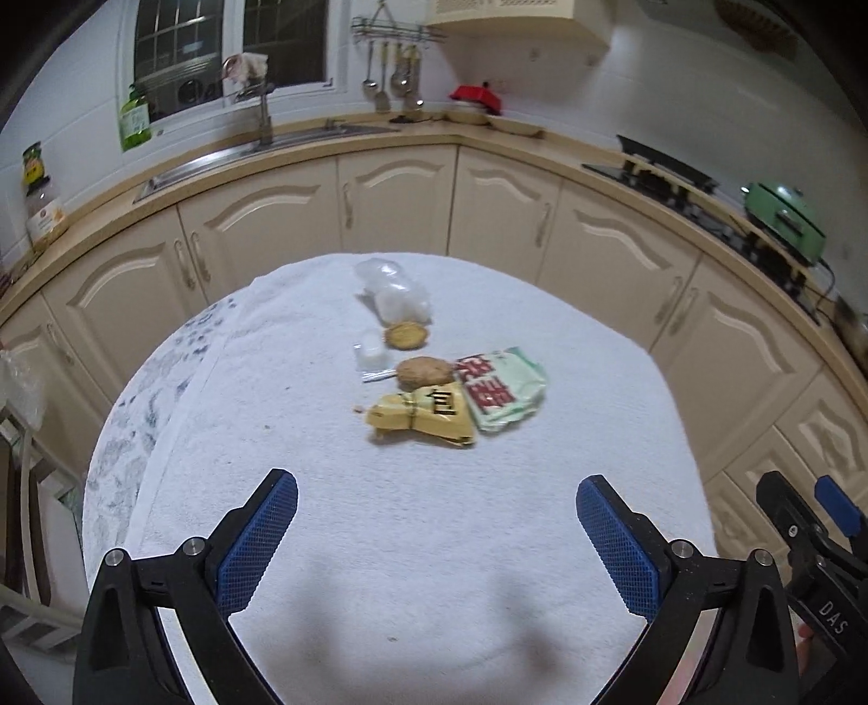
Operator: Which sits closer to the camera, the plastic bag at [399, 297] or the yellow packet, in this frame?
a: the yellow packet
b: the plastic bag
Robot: a: the yellow packet
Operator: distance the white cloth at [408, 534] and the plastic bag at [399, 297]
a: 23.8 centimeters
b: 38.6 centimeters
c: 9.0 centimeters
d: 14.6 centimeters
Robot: a: 23.8 centimeters
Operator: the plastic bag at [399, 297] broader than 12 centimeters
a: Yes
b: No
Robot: b: No
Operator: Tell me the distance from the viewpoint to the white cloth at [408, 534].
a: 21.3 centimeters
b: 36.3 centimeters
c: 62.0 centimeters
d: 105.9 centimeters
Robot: a: 21.3 centimeters
